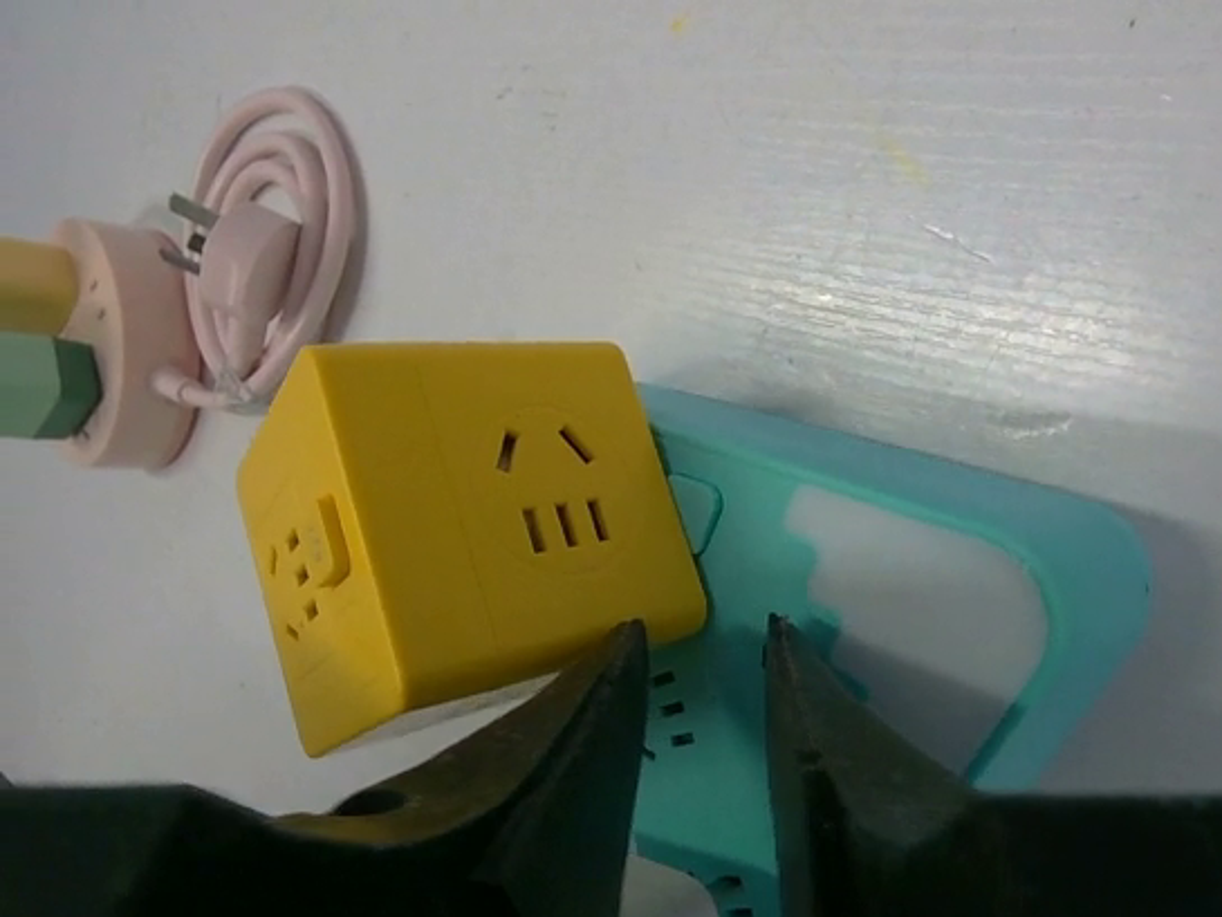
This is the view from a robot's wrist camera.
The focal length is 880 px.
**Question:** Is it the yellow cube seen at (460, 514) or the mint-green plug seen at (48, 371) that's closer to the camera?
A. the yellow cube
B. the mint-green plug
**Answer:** A.

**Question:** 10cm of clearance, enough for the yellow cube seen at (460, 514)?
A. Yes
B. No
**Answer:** A.

